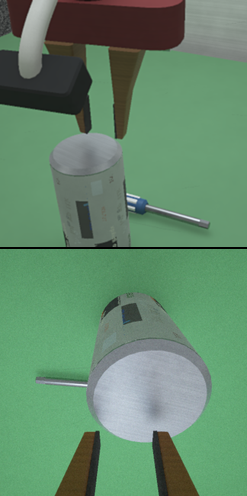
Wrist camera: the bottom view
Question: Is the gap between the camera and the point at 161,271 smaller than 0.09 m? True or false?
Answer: False.

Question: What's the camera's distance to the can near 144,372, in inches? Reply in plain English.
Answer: From where the picture was taken, the can near 144,372 is about 4.2 in away.

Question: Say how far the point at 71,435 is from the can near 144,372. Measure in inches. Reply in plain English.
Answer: The distance from the point at 71,435 to the can near 144,372 is 8.6 in.

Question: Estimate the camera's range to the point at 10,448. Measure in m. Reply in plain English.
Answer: Relative to the camera, the point at 10,448 sits at a depth of 0.299 m.

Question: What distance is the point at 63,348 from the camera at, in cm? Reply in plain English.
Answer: The camera is separated from the point at 63,348 by 22.9 cm.

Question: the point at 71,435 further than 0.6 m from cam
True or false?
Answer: False.

